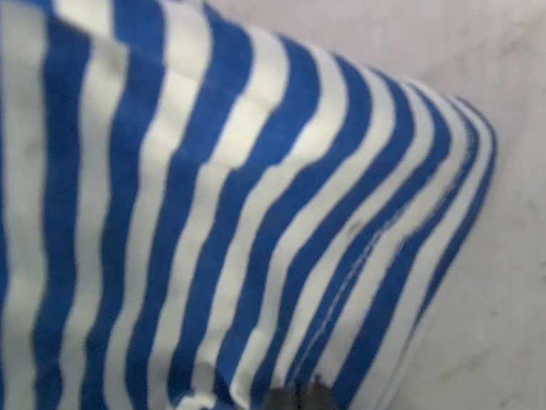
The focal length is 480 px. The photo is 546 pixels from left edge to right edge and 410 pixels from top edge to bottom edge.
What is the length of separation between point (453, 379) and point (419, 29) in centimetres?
6.7

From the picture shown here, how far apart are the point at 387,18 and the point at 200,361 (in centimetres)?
8.0

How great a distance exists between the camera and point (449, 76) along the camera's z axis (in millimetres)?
97

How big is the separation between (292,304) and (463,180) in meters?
0.041

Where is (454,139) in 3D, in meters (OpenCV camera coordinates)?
(0.035, -0.012, 0.090)

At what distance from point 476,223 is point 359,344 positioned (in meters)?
0.032

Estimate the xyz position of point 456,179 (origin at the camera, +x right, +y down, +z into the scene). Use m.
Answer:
(0.036, -0.005, 0.092)

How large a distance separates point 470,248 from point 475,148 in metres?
0.019

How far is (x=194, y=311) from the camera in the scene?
106 millimetres

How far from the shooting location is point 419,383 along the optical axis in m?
0.099

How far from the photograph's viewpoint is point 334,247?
0.097 m

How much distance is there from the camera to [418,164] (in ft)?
0.294

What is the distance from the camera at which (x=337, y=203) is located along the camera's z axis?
0.094 meters

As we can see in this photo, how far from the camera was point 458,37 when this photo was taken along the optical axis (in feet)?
0.315

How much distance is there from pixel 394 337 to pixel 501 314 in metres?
0.021

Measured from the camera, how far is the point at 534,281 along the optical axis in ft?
0.304

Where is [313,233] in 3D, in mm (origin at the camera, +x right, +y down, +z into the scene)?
(8, 5, 97)

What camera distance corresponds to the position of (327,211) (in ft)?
0.311
